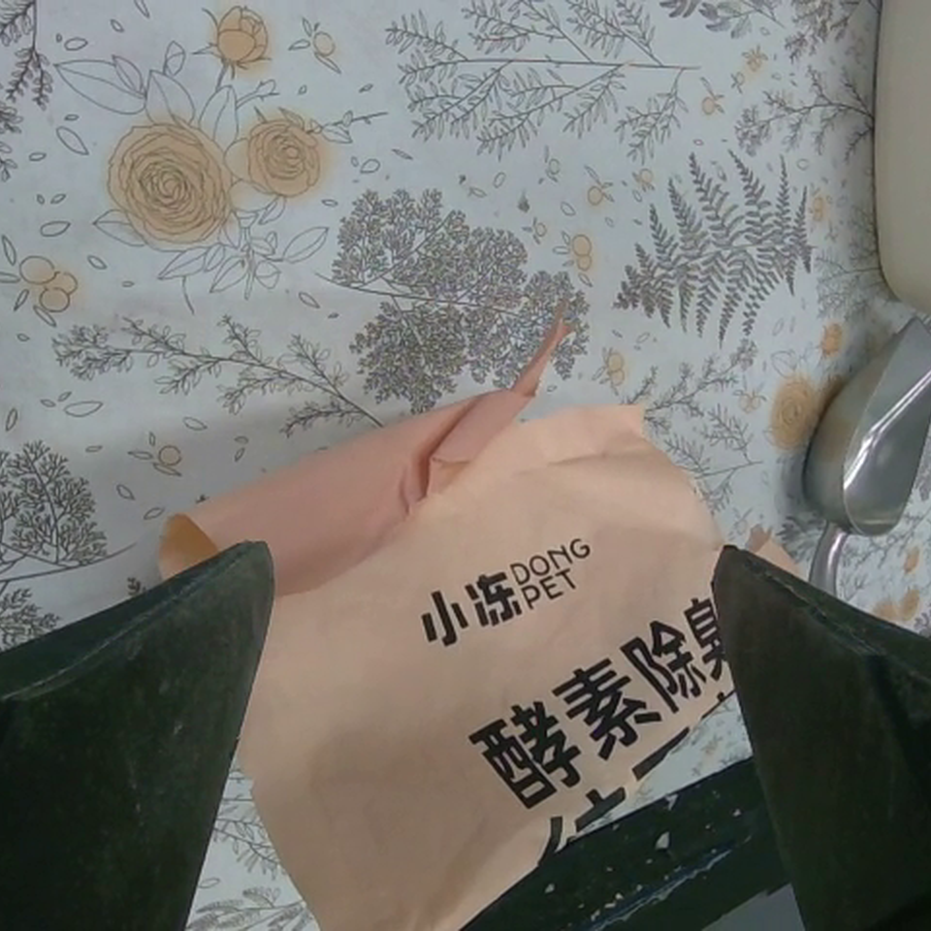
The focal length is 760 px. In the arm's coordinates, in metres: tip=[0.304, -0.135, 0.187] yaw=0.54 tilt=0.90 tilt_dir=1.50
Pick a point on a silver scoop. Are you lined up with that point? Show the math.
Silver scoop: pixel (867, 447)
Where the gripper would land if it went straight down: (233, 454)
Offset right in the image ≈ 0.361 m
Offset up in the image ≈ -0.020 m
Image right, in the arm's axes = (cos(yaw), sin(yaw)) = (cos(0.54), sin(0.54)) = (0.858, 0.514)
Image up, in the arm's axes = (-sin(yaw), cos(yaw)) = (-0.514, 0.858)
Move = offset right × image right + offset up × image up = 0.361 × (0.858, 0.514) + (-0.020) × (-0.514, 0.858) = (0.320, 0.168) m
Goal = tip + move = (0.304, -0.135) + (0.320, 0.168) = (0.624, 0.033) m
Distance to move = √(0.320² + 0.168²) = 0.361 m
Lined up (within 0.02 m)? 0.361 ≥ 0.02, so no
